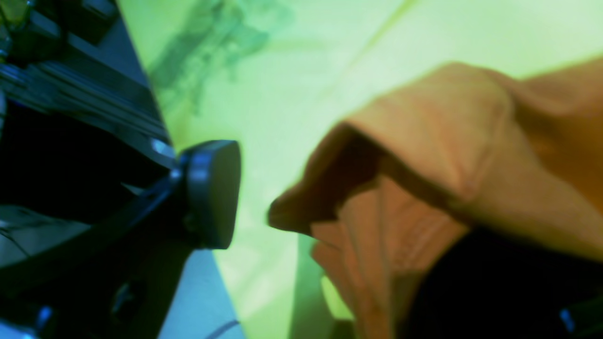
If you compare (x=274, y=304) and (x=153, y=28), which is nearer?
(x=274, y=304)

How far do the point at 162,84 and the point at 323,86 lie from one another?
0.859 ft

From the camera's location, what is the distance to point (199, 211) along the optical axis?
80 millimetres

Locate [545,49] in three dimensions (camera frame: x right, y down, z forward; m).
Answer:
(0.143, -0.071, 0.150)

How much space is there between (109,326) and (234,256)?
0.529ft

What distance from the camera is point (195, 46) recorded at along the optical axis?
0.347m

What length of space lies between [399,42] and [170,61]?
32.0 cm

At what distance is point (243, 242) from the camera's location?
21.1 centimetres

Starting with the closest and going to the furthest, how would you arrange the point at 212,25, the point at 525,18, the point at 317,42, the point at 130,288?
the point at 130,288, the point at 525,18, the point at 317,42, the point at 212,25

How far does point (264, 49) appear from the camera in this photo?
27.4 cm

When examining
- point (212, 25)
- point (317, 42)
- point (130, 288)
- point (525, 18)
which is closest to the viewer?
point (130, 288)

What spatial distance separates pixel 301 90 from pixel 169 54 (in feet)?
0.858

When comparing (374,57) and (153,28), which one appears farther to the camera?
(153,28)

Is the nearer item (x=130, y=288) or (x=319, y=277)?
(x=130, y=288)

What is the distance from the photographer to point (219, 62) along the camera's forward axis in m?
0.309

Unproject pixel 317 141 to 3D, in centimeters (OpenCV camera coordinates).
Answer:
(1.2, -2.3, 20.7)

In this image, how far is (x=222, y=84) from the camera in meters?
0.293

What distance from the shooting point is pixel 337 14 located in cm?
23.8

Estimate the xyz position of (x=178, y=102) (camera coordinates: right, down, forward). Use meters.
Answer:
(-0.158, -0.085, 0.328)

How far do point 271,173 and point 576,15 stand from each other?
222mm

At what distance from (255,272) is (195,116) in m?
0.196

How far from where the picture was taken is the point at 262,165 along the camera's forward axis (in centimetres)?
22.7

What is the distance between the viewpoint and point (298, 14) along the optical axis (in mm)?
264
